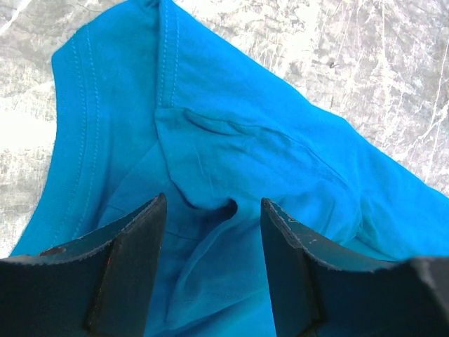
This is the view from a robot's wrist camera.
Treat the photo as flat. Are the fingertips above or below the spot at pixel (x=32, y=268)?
The fingertips appear above the spot at pixel (x=32, y=268) in the photo.
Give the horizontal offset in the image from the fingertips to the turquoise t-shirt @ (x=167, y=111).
From here, 29 mm left.
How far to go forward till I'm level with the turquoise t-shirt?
Still 53 mm.
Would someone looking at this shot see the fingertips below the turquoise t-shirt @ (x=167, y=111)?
Yes.
